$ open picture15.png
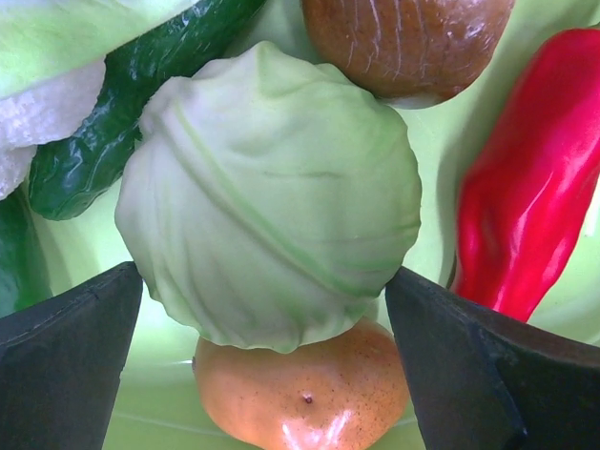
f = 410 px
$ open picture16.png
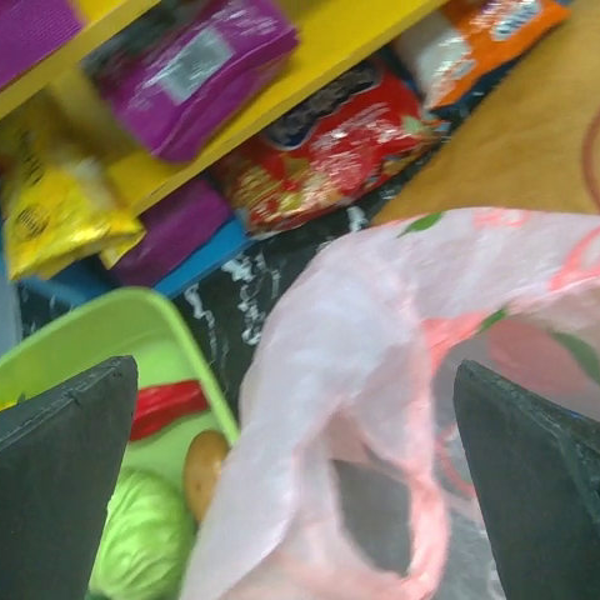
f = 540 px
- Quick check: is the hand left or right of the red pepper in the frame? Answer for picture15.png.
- Left.
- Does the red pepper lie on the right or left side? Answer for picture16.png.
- Left.
